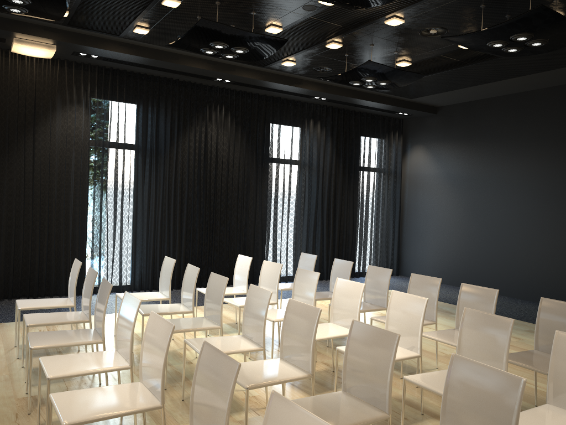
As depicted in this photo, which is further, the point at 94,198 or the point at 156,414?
the point at 94,198

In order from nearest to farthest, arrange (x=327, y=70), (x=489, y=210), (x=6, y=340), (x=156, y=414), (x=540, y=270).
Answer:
(x=156, y=414) → (x=6, y=340) → (x=327, y=70) → (x=540, y=270) → (x=489, y=210)

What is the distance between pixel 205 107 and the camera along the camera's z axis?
831 centimetres

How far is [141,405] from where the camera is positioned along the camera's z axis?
2515mm

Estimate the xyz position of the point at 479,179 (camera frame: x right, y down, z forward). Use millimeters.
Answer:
(3769, -631, 9401)

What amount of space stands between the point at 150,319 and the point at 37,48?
204 inches

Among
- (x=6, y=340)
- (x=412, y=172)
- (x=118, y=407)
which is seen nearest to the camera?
(x=118, y=407)

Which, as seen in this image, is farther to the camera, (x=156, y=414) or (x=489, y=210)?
(x=489, y=210)

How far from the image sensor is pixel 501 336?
3.08 m

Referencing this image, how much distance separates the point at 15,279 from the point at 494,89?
27.2ft

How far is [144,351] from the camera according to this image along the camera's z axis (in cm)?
282

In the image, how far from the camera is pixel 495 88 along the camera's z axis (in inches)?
336

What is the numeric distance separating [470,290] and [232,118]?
5.48 metres

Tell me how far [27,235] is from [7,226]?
0.96 ft

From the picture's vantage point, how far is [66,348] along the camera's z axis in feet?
16.0

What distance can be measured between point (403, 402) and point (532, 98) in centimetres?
727

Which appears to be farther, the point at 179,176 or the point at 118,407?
the point at 179,176

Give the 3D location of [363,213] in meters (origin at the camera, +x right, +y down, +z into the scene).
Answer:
(1.71, 0.02, 10.37)

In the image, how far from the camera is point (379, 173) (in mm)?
10462

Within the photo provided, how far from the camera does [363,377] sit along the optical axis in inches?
107

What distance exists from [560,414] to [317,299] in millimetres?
3102

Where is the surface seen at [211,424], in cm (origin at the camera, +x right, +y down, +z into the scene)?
(-30, 90, 210)

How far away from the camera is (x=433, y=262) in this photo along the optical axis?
1029cm
